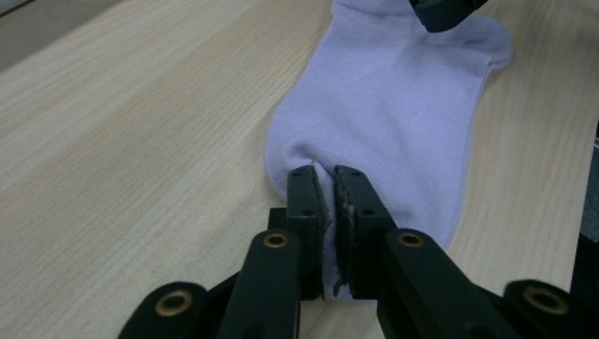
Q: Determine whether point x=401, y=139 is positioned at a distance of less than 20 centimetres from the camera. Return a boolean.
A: True
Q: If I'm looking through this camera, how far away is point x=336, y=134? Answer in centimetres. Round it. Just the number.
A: 11
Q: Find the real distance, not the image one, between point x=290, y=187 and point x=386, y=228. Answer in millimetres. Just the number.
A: 30
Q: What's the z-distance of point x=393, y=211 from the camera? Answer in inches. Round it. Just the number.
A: 4
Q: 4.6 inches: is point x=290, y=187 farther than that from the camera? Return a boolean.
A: False
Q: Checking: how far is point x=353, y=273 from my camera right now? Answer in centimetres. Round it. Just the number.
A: 8
